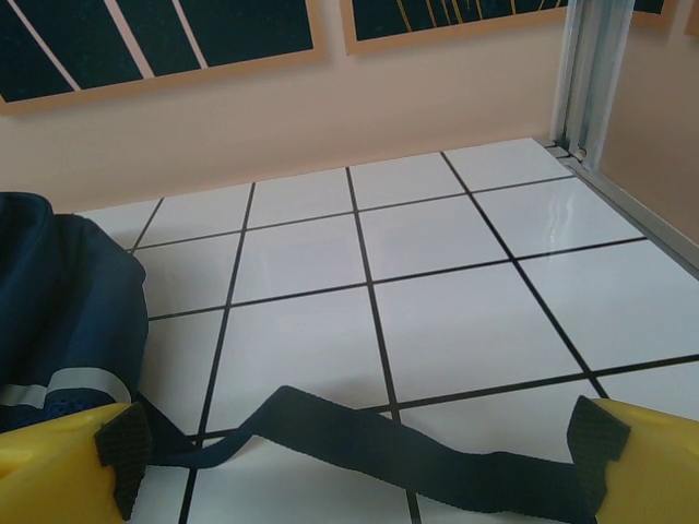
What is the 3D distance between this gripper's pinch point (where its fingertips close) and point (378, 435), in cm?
10.7

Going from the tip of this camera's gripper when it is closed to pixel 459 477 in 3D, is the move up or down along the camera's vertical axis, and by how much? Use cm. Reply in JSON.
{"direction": "down", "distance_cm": 5.4}

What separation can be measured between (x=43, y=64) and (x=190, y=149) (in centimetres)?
14.8

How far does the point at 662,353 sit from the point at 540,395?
0.071 m

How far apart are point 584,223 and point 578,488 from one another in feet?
0.683

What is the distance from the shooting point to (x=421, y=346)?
0.247 meters

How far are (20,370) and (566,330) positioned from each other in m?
0.271

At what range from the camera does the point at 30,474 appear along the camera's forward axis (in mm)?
63

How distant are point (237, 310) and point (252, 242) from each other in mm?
83

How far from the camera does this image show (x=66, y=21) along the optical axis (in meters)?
0.388

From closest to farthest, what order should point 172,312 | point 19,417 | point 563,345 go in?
point 19,417, point 563,345, point 172,312

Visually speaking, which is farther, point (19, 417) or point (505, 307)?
point (505, 307)

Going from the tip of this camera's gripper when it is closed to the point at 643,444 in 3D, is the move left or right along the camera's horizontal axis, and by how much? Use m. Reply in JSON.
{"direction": "right", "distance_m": 0.046}

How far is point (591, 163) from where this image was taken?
457mm

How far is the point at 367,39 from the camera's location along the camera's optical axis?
41.8 cm

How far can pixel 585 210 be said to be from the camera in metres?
0.333

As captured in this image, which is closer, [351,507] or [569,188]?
[351,507]

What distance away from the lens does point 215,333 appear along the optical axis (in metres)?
0.279

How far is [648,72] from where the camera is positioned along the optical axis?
37.8 centimetres

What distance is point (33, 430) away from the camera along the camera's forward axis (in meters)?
0.078

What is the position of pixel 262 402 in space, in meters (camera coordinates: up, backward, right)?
(-0.073, -0.231, -0.046)

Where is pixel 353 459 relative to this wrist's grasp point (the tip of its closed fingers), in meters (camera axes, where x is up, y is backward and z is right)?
(-0.050, -0.096, 0.000)

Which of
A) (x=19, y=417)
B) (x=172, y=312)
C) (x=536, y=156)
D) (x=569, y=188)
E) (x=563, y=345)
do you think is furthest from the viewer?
(x=536, y=156)

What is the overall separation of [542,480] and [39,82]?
0.520 meters

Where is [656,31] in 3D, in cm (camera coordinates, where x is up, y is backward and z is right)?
(20.1, -36.4, 26.2)

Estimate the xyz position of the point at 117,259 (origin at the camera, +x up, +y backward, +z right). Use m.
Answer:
(0.004, -0.247, -0.134)

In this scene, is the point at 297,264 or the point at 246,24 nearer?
the point at 297,264
